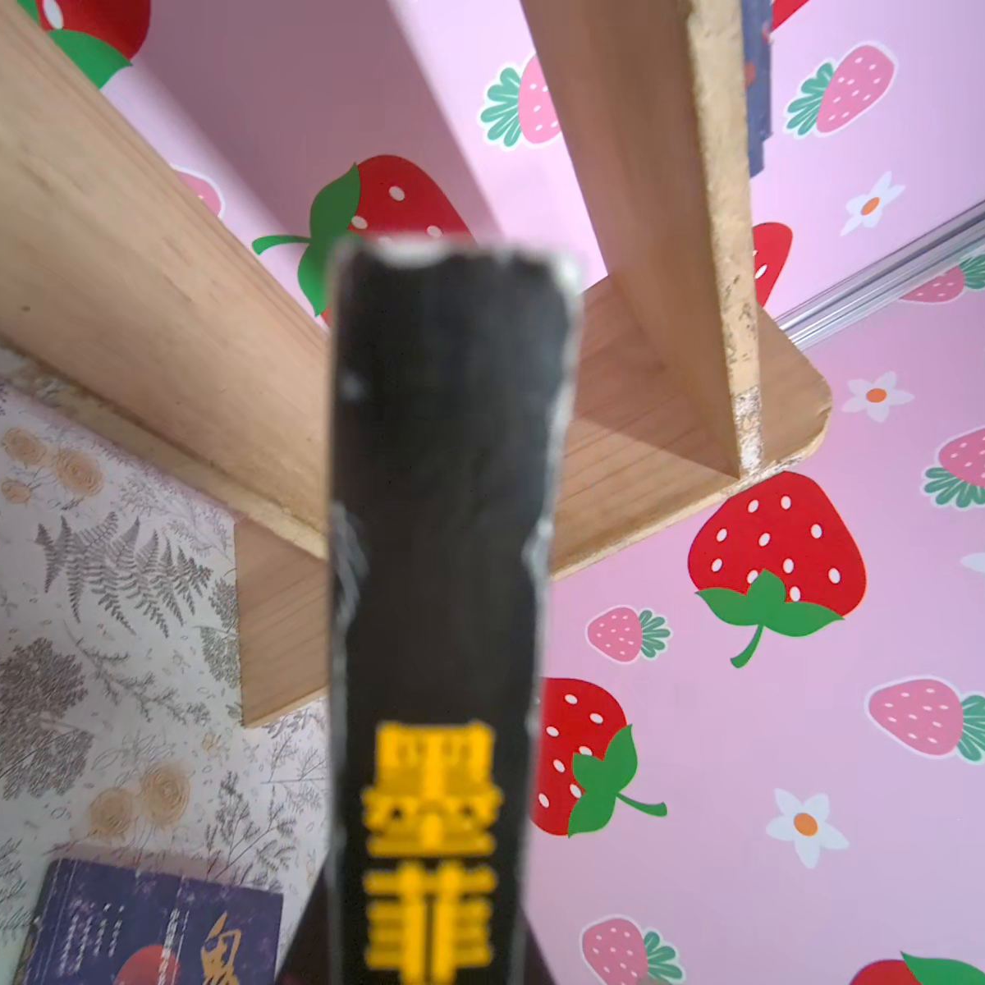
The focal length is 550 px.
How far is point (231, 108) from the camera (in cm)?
41.7
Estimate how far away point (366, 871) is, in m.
0.055
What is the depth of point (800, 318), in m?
0.700
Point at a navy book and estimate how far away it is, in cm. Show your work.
Location: (122, 925)
Edges: (33, 922), (280, 922)
Apparent size = 280 - 33 = 247 px
Actual size: about 14.8 cm
Depth = focal length * actual size / apparent size = 550 * 14.8 / 247 = 33.0 cm
